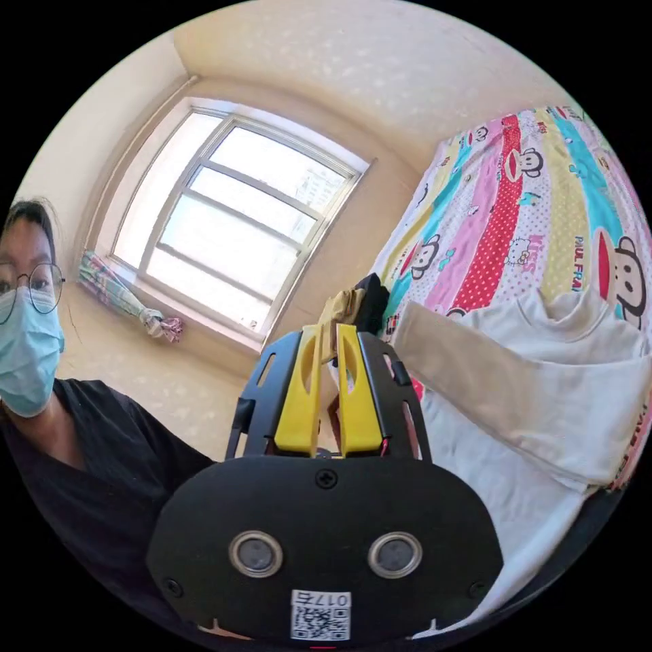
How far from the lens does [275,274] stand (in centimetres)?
147.7

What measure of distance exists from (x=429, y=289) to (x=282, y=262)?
1.242 meters

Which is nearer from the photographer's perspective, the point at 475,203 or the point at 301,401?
the point at 301,401

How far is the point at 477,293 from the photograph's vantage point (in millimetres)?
344

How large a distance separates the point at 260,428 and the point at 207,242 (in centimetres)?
175.8

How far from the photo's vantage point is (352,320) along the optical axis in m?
0.644

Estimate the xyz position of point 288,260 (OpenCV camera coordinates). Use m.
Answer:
(-0.307, -0.600, 1.459)

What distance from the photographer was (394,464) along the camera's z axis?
0.154 ft

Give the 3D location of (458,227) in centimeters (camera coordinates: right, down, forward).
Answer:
(42.0, -33.9, 45.8)

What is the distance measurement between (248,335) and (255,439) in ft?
5.215

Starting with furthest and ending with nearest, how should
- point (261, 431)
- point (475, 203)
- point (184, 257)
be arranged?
point (184, 257), point (475, 203), point (261, 431)

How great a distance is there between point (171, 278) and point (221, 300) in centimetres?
53.6

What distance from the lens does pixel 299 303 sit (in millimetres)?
1404

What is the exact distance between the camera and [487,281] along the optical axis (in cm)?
32.5

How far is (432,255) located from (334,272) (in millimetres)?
903

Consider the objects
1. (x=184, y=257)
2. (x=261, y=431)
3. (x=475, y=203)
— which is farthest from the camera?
(x=184, y=257)

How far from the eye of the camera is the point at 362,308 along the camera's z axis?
0.645 meters

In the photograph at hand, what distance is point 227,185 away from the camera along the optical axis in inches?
46.39

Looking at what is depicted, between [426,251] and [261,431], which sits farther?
[426,251]

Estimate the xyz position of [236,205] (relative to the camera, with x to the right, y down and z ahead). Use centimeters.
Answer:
(-74.0, -105.8, 124.8)

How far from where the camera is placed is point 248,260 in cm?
141.1

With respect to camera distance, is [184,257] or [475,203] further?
[184,257]

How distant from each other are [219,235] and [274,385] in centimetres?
170.9
